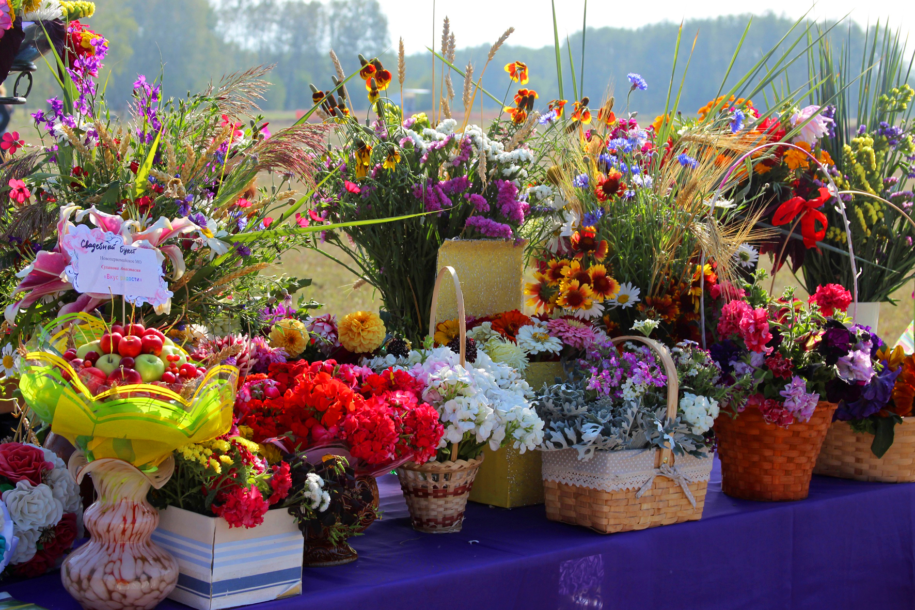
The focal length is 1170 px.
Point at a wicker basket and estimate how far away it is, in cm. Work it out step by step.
Location: (626, 479)
Edges: (547, 512), (710, 457)
Size in the image = √((710 - 547)² + (512 - 457)²) = 172 px
True size ≈ 23.9 cm
Distance from the camera = focal length · true size / size in the image = 1170 · 23.9 / 172 = 162.6 cm
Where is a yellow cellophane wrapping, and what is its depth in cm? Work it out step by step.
Location: (127, 411)
Edges: (25, 400), (230, 422)
Size in the image = √((230 - 25)² + (422 - 400)²) = 206 px
True size ≈ 22.3 cm
Distance from the camera = focal length · true size / size in the image = 1170 · 22.3 / 206 = 126.7 cm
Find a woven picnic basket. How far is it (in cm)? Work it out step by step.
Location: (441, 477)
Edges: (436, 532), (452, 268)
Size in the image = √((452 - 436)² + (532 - 268)²) = 264 px
True size ≈ 35.6 cm
Distance from the camera = focal length · true size / size in the image = 1170 · 35.6 / 264 = 157.8 cm
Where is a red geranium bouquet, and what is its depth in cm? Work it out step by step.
Location: (341, 413)
Edges: (239, 395), (442, 429)
Size in the image = √((442 - 239)² + (429 - 395)²) = 206 px
True size ≈ 25.8 cm
Distance from the camera = focal length · true size / size in the image = 1170 · 25.8 / 206 = 146.5 cm
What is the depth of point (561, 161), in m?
1.989
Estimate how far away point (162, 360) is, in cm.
133.1
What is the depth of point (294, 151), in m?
1.601
